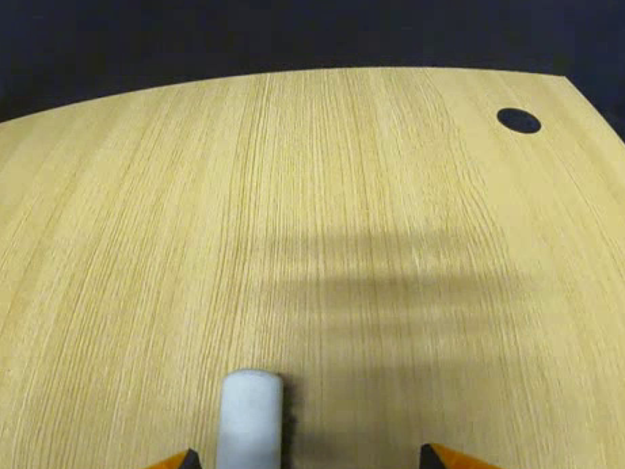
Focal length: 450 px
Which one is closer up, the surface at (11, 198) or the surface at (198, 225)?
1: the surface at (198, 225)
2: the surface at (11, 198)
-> 1: the surface at (198, 225)
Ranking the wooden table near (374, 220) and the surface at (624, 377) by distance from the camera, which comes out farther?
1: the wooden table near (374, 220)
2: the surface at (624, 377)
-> 1: the wooden table near (374, 220)
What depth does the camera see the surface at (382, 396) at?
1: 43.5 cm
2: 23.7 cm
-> 2: 23.7 cm
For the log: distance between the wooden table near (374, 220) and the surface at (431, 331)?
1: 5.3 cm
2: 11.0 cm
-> 2: 11.0 cm
